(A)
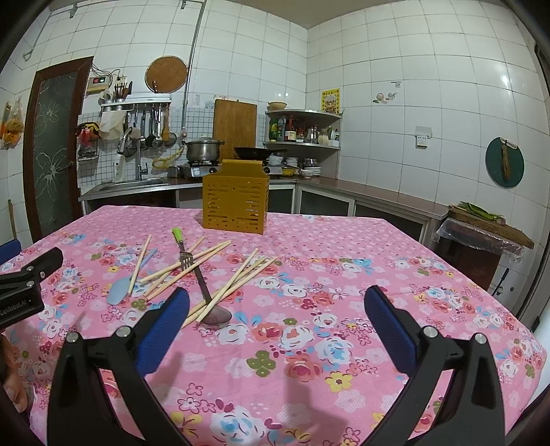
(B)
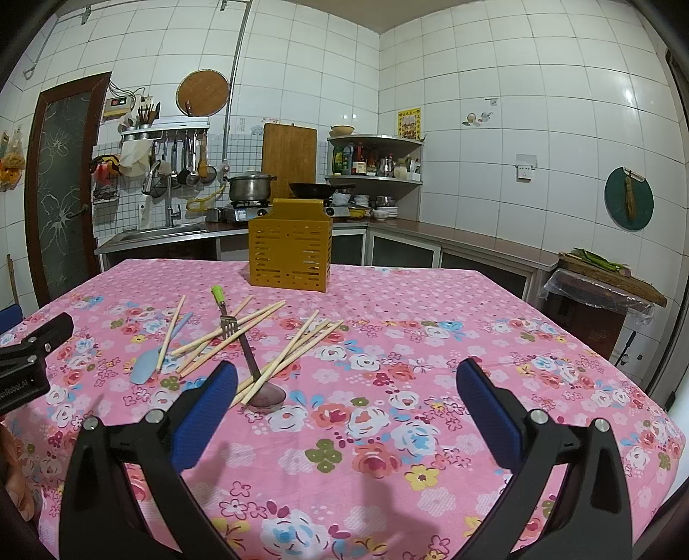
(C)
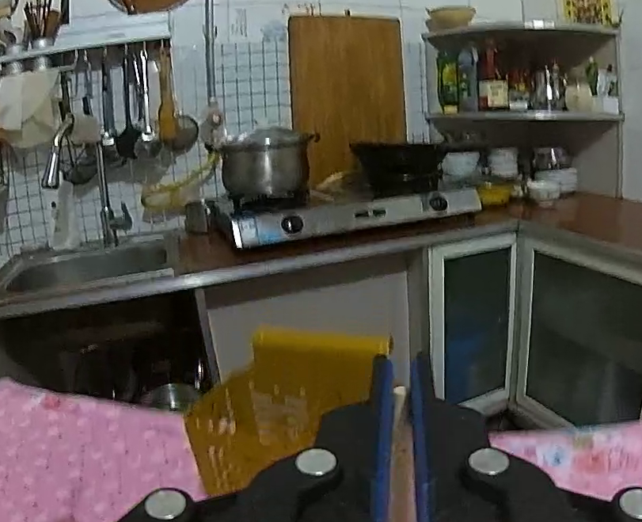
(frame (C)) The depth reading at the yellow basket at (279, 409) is 379 millimeters.
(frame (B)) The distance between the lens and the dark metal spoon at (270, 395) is 214 millimeters.
